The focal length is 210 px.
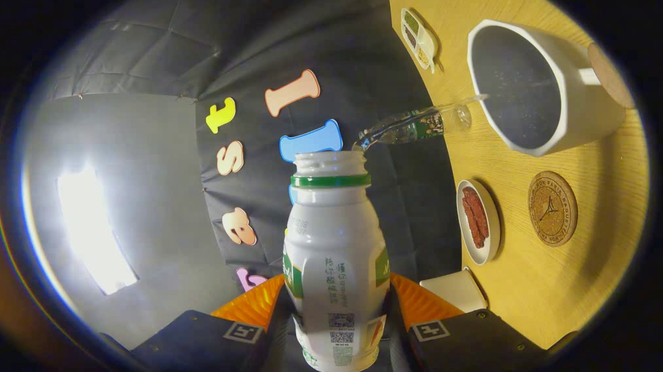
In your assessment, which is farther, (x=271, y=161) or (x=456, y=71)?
(x=271, y=161)

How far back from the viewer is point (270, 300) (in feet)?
0.30

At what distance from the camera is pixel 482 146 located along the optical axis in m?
0.29

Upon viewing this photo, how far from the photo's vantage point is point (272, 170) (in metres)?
0.87

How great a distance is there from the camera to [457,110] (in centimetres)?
31.5

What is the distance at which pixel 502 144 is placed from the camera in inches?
8.68

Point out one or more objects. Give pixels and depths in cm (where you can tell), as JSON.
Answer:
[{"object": "divided white snack tray", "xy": [418, 38], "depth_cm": 34.8}, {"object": "white octagonal cup", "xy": [543, 96]}, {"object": "round cork coaster", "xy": [552, 208]}, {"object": "small white dish", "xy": [478, 221], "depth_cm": 32.1}, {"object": "wooden table", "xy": [543, 285]}, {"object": "white plastic bottle", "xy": [335, 252], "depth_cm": 8.6}]

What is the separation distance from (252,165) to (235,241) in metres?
0.48

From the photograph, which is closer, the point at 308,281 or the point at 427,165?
the point at 308,281

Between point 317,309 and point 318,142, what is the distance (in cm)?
73.7

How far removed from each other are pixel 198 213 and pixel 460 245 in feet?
4.83

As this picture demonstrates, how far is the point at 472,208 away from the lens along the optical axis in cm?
34.4

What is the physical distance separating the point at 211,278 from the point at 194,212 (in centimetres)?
56.2

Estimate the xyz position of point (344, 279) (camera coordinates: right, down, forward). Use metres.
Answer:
(0.005, 0.047, 0.086)

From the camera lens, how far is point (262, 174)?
35.07 inches

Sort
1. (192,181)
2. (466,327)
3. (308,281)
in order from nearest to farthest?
(466,327) < (308,281) < (192,181)

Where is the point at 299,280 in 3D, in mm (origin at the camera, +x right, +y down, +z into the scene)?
(-15, 50, 90)

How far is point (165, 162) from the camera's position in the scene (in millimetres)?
1035
